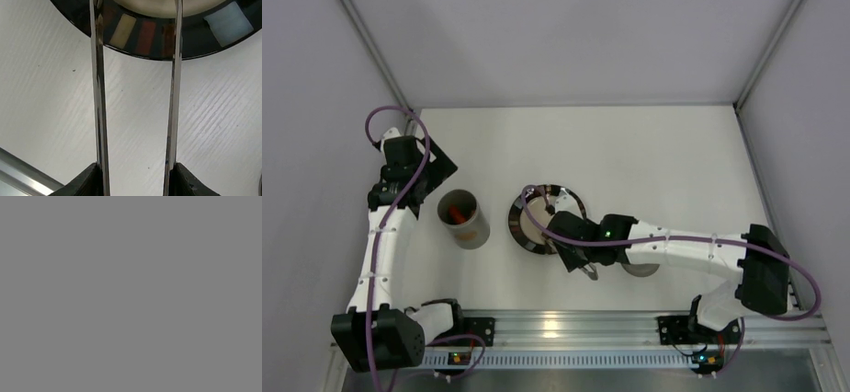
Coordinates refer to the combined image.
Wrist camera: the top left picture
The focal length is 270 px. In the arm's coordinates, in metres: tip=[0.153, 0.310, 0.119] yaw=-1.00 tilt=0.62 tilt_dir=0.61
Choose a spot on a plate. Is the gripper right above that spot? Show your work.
Plate: pixel (226, 19)
Spot straight below the gripper: (140, 122)
Error right in the image ≈ 0.066 m
Error up in the image ≈ 0.088 m
Image right, in the arm's axes = (cos(yaw), sin(yaw)) = (cos(-1.00), sin(-1.00)) = (0.540, -0.841)
Image up, in the arm's axes = (-sin(yaw), cos(yaw)) = (0.841, 0.540)
Move = error right × image right + error up × image up = 0.066 × (0.540, -0.841) + 0.088 × (0.841, 0.540) = (0.110, -0.008) m
Target = tip + move = (0.153, 0.310) + (0.110, -0.008) = (0.263, 0.302) m
Distance to move = √(0.110² + (-0.008)²) = 0.110 m
Lined up (within 0.02 m)? 0.110 ≥ 0.02, so no
